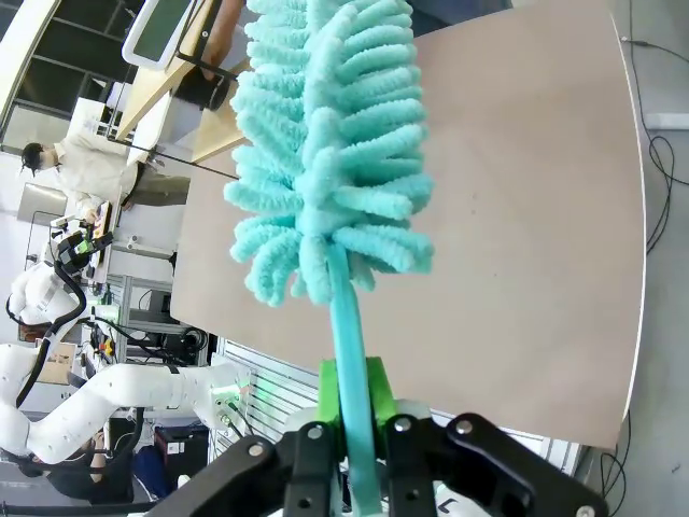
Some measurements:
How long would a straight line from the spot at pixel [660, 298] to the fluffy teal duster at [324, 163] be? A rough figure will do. 124 cm
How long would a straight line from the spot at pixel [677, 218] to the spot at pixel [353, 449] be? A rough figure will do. 130 cm
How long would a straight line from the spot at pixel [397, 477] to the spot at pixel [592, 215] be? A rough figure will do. 41 cm
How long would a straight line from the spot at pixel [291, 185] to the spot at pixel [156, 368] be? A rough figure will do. 96 cm
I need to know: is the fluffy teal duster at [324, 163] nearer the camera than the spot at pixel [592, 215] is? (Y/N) Y
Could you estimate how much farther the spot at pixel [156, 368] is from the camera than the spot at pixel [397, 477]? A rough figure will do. 83 cm
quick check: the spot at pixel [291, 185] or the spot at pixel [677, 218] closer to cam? the spot at pixel [291, 185]
